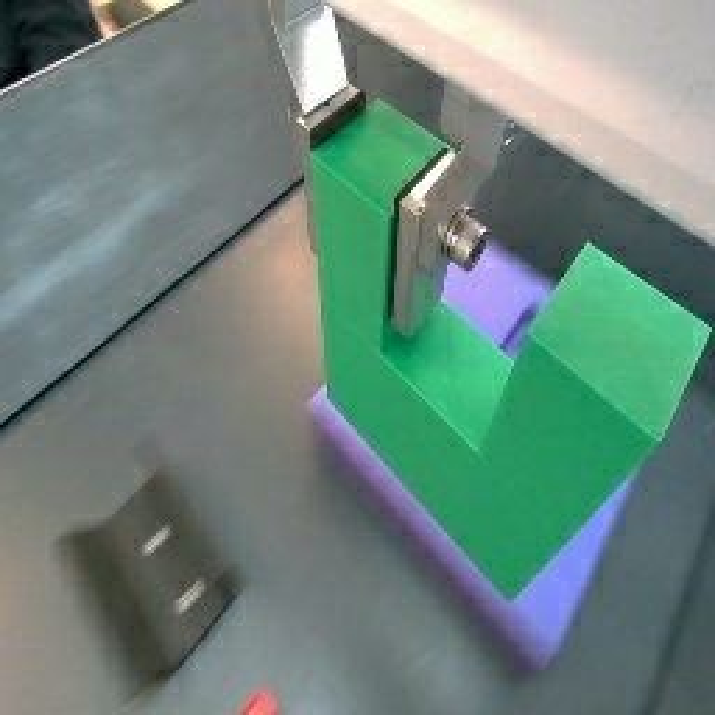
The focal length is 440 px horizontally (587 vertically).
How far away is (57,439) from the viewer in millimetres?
429

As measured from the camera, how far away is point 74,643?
0.345 meters

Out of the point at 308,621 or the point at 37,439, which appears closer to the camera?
the point at 308,621

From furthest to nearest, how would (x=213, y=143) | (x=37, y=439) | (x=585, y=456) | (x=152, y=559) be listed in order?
(x=213, y=143) > (x=37, y=439) > (x=152, y=559) > (x=585, y=456)

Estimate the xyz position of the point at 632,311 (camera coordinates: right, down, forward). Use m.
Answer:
(0.065, -0.008, 0.099)

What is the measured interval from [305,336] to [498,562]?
0.342 meters

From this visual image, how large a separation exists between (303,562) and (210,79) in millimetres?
446

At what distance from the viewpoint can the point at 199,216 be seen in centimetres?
53.2

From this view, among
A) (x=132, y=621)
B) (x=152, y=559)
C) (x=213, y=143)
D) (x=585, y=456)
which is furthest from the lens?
(x=213, y=143)

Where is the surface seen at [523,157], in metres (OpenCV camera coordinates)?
(0.228, -0.196, 0.568)

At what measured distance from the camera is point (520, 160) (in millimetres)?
570

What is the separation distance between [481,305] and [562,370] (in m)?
0.346

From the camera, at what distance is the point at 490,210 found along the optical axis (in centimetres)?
55.1

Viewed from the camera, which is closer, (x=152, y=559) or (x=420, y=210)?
(x=420, y=210)

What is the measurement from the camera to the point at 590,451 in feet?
0.325

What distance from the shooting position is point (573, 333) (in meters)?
0.097

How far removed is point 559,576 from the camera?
0.310 meters

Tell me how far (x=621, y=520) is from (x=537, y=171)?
0.323 meters

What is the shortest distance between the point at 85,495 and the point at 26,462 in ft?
0.235

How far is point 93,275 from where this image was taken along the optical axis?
47.4 cm

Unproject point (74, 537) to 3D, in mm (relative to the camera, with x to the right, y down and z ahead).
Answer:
(-227, 112, 355)

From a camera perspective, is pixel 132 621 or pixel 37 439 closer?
pixel 132 621

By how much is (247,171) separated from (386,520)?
1.237ft
